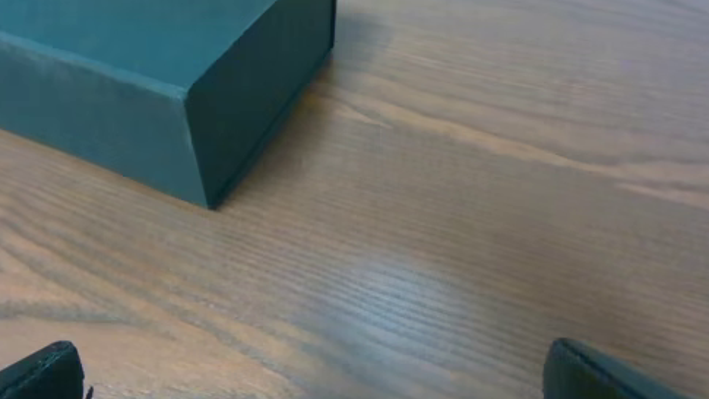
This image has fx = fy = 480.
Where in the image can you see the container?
[105, 46]
